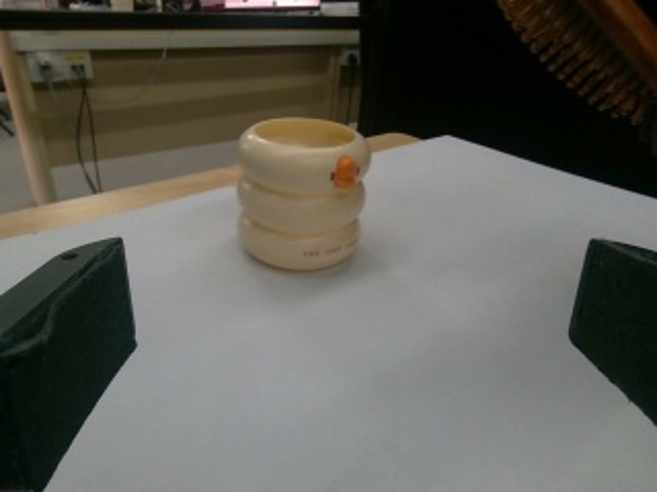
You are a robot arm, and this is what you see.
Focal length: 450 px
### Taking depth into account, what's the distance between the point at (477, 230) and the point at (327, 74)?
161.9 centimetres

### Estimate depth: the point at (1, 226).
41.1 centimetres

### Taking 20 centimetres as the threshold, is the point at (563, 324) beyond it from the camera? Reply YES or NO.
YES

### Is the point at (302, 95) nearer to the point the photo was taken from than the point at (331, 429)? Reply YES or NO.
NO

### What's the distance to the point at (327, 74) from the camera position?
188.9 centimetres

### How much further from the lens than the point at (335, 226) is the point at (477, 230)?
10.6 centimetres

### Judging from the image, how far is the point at (1, 226) from the point at (335, 226)?
33.0 centimetres

